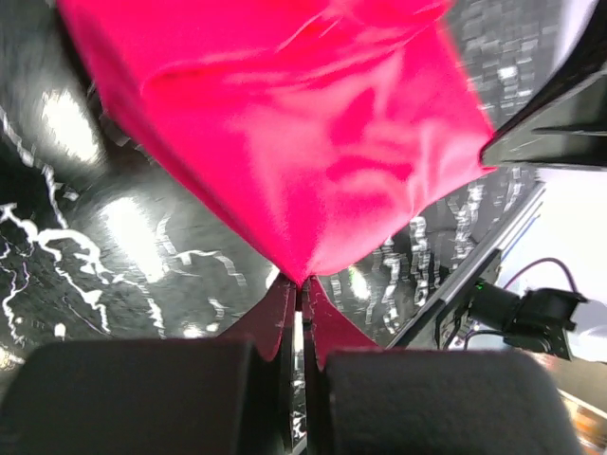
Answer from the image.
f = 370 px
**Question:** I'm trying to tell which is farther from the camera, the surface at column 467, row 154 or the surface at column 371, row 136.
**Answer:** the surface at column 467, row 154

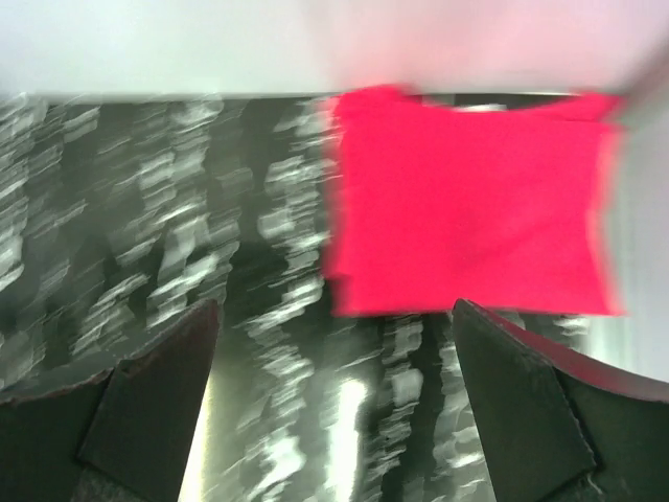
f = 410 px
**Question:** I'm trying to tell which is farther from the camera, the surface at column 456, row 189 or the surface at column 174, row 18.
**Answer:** the surface at column 456, row 189

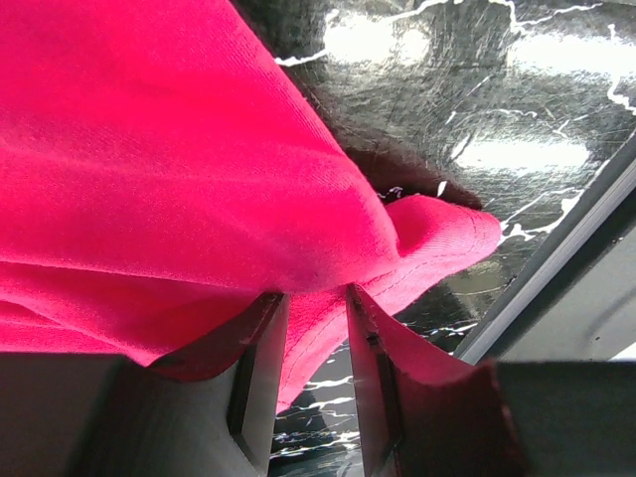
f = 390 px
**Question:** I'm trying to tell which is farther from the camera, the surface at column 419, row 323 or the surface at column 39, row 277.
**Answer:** the surface at column 419, row 323

